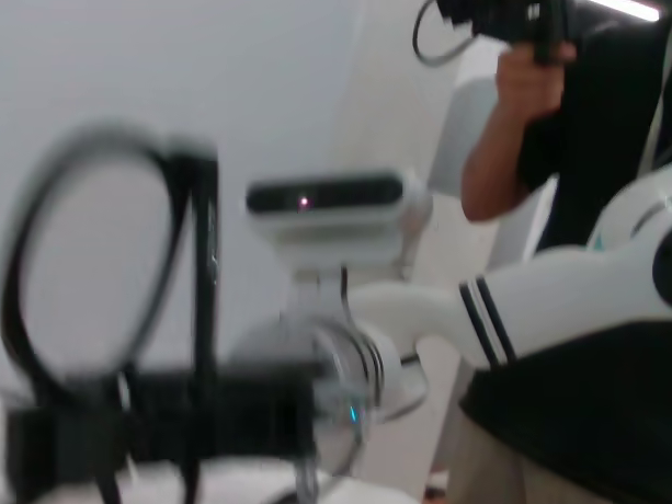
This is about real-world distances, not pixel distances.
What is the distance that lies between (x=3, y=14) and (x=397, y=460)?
1.42 m

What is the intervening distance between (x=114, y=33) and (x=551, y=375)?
58.5 cm

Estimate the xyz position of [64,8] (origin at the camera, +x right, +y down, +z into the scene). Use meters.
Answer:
(-0.253, -0.227, 0.624)

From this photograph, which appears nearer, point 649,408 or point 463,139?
point 649,408

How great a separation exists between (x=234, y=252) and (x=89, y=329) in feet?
0.53

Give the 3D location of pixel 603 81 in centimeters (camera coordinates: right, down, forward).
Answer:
(29.3, -18.7, 74.5)

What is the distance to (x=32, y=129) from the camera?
636 millimetres

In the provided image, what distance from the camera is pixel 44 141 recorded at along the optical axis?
0.64 meters

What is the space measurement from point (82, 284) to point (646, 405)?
580 mm

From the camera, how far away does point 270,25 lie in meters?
0.65

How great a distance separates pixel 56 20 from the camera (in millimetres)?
625

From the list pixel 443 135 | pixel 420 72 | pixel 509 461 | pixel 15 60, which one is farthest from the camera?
pixel 443 135

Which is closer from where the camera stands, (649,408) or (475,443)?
(649,408)

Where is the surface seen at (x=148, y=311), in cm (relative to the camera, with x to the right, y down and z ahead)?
(-18.7, 6.0, 66.5)

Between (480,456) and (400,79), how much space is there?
1065 mm

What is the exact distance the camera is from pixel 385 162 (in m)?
1.66

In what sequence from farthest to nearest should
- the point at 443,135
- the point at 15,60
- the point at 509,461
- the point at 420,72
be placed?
the point at 443,135, the point at 420,72, the point at 509,461, the point at 15,60

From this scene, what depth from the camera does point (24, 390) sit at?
66.4cm

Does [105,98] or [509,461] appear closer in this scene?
[105,98]

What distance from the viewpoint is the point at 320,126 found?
2.178ft

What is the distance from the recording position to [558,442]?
0.75 meters

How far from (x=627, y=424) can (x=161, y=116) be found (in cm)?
56.5

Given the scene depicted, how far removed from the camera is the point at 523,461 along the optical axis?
0.78m
